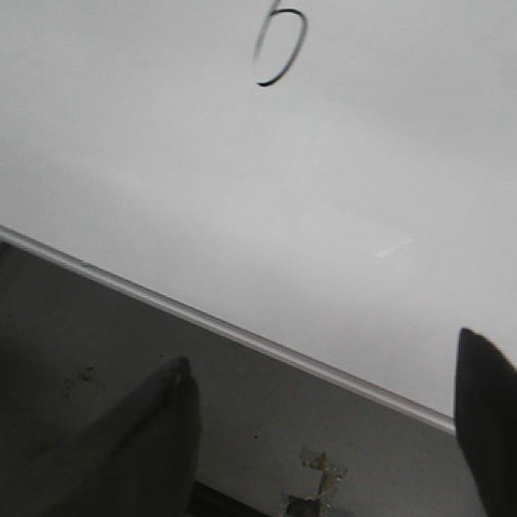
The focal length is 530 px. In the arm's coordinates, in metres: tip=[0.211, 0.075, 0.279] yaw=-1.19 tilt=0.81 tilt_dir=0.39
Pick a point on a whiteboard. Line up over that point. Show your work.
Whiteboard: pixel (447, 166)
Going straight down, the gripper lands at: (339, 493)
Gap right in the picture ≈ 0.073 m
Gap up in the picture ≈ 0.163 m
Picture right, in the arm's axes = (cos(yaw), sin(yaw)) = (cos(-1.19), sin(-1.19)) = (0.372, -0.928)
Picture up, in the arm's axes = (-sin(yaw), cos(yaw)) = (0.928, 0.372)
Move = gap right * picture right + gap up * picture up = 0.073 * (0.372, -0.928) + 0.163 * (0.928, 0.372) = (0.178, -0.007) m
New position = tip + move = (0.211, 0.075) + (0.178, -0.007) = (0.389, 0.068) m
Length of the move = sqrt(0.178^2 + (-0.007)^2) = 0.178 m
Lined up already (within 0.02 m)? 0.178 >= 0.02, so no
